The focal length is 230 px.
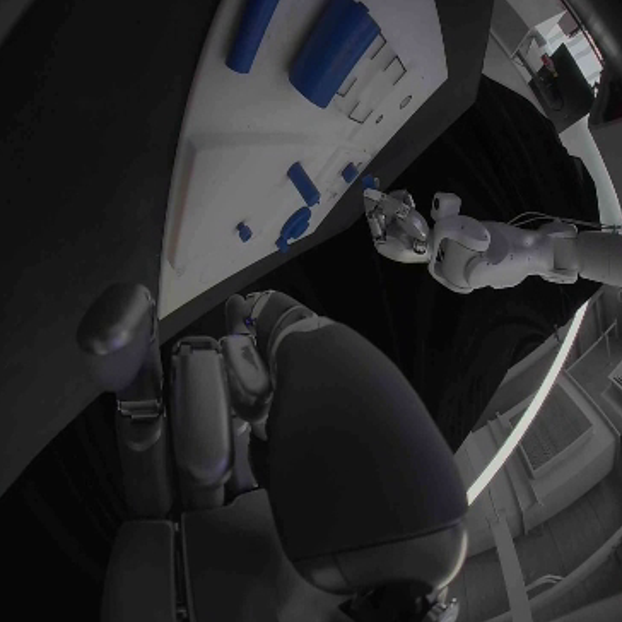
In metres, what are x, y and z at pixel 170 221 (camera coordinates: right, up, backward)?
(-0.112, 0.061, -0.162)

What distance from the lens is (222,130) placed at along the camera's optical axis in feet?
0.45

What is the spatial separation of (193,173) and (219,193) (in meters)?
0.04

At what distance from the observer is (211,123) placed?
0.12m

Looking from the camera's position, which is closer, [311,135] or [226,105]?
[226,105]

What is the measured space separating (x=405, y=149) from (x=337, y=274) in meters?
0.50

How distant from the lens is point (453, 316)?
3.116 feet

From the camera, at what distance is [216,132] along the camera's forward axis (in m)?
0.13

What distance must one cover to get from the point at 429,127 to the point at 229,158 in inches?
21.46

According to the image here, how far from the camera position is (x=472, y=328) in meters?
0.97

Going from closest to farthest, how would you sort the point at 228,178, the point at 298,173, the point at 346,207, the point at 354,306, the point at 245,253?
the point at 228,178 → the point at 298,173 → the point at 245,253 → the point at 346,207 → the point at 354,306

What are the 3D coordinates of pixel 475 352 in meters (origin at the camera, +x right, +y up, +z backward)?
(0.840, -0.145, -0.999)

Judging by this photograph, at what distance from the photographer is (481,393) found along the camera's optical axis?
106.2 centimetres

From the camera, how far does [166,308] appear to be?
0.26 m

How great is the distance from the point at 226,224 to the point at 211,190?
55 millimetres

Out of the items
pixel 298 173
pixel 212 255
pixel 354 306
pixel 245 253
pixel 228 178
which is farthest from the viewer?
pixel 354 306

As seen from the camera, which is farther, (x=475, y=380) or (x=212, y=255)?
(x=475, y=380)

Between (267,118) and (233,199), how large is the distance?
61 millimetres

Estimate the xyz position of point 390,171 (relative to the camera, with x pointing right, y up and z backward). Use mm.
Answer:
(228, 324, -611)

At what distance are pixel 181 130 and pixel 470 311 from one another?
118.1 cm

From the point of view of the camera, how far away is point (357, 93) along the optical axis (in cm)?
17.3

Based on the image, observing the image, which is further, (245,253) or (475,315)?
(475,315)

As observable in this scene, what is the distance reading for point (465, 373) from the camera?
3.336 ft
